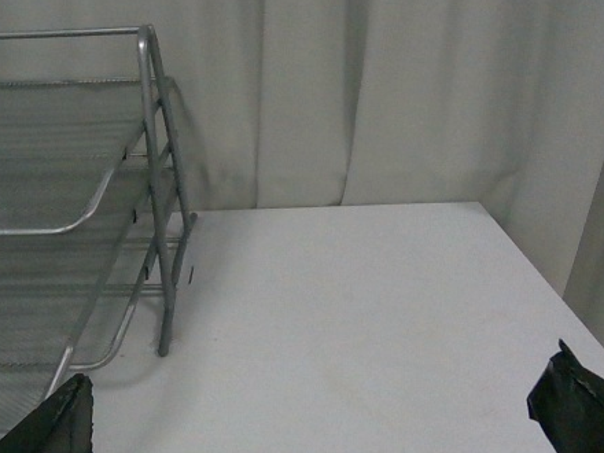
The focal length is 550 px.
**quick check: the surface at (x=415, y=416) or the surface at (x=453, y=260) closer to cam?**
the surface at (x=415, y=416)

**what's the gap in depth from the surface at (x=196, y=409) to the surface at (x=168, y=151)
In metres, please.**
around 0.200 meters

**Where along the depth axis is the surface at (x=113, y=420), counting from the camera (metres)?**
around 0.420 meters

